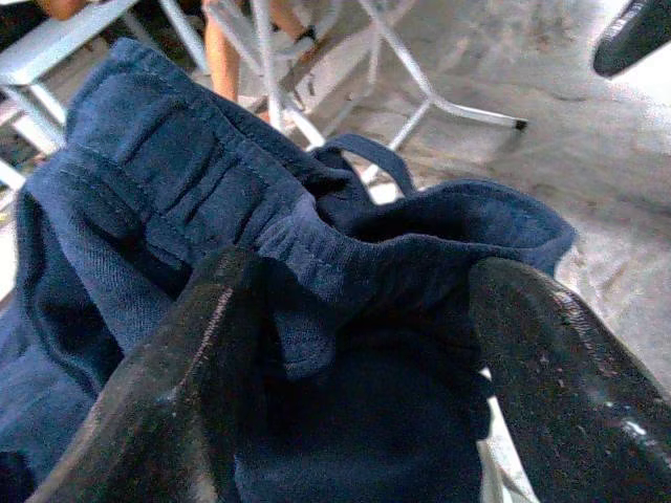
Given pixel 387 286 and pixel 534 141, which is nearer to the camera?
pixel 387 286

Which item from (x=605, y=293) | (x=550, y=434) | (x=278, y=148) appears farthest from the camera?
(x=605, y=293)

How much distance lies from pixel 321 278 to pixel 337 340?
0.066ft

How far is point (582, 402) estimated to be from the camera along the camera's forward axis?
0.06 m

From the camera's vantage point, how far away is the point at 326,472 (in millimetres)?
101

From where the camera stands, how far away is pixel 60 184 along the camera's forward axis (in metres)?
0.10

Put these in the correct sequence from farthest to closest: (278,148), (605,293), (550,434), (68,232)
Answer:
(605,293)
(278,148)
(68,232)
(550,434)

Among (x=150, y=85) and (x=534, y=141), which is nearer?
(x=150, y=85)

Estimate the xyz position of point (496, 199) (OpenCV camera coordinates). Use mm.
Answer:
(47, -16, 126)

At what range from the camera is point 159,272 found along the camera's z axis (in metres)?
0.11

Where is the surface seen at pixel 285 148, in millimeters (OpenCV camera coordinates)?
(-17, -32, 133)

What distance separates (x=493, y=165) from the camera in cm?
102.7

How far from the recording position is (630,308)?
2.491 feet

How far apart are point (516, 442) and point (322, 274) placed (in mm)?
52

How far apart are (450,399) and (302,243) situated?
6.1cm

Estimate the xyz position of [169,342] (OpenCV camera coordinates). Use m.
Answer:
(-0.025, 0.013, 0.063)

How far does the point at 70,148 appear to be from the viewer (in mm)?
100

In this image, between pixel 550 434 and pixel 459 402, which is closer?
pixel 550 434

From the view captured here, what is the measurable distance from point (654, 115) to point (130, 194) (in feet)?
3.89

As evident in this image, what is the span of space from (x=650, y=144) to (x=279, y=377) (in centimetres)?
110.7

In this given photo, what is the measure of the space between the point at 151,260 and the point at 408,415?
78 mm

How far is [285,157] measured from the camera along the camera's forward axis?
0.13 metres

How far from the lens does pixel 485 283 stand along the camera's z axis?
9.4 centimetres
